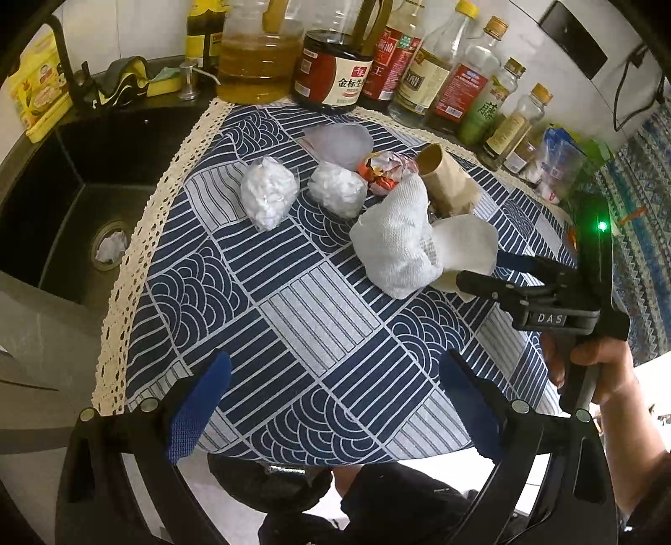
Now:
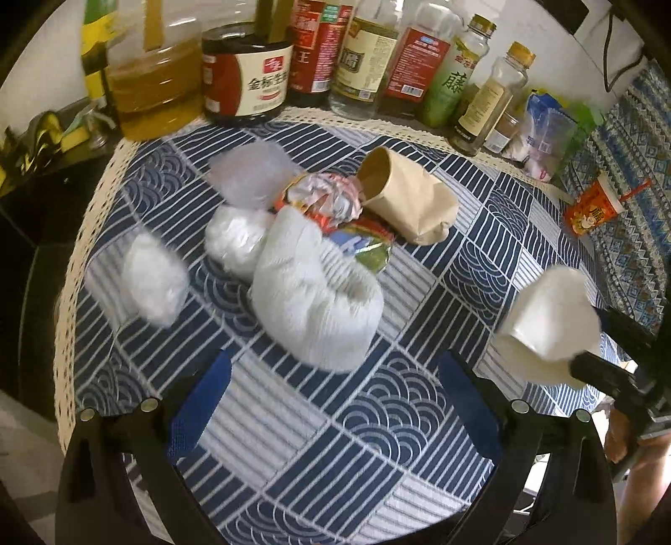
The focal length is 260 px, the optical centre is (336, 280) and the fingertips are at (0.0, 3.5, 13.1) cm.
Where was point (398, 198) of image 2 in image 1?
[444, 176]
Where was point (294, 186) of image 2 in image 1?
[375, 157]
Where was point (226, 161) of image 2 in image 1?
[321, 132]
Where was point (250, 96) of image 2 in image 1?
[337, 91]
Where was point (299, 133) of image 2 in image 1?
[367, 128]
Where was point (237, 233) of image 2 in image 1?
[345, 180]
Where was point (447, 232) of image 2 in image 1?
[471, 212]
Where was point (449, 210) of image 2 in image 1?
[475, 195]
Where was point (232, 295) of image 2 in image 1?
[319, 222]
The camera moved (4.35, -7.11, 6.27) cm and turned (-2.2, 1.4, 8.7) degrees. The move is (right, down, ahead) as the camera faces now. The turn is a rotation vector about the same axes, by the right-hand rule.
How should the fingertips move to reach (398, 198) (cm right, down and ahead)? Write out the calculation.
In image 1: (444, 176)
Lens distortion: too large to triangulate
Estimated depth ≈ 16.5 cm
Right of the camera ≈ 4.2 cm
Down from the camera ≈ -5.5 cm
From the fingertips = (right, down, depth) - fingertips = (4.2, -5.5, 16.5) - (0.0, 3.5, 13.1) = (4.2, -9.0, 3.4) cm
Between the fingers? no
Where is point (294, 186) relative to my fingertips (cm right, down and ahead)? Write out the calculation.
In image 1: (375, 157)
Lens distortion: too large to triangulate
Estimated depth ≈ 17.1 cm
Right of the camera ≈ -2.9 cm
Down from the camera ≈ -6.5 cm
From the fingertips = (right, down, depth) - fingertips = (-2.9, -6.5, 17.1) - (0.0, 3.5, 13.1) = (-2.9, -10.0, 4.0) cm
Between the fingers? no
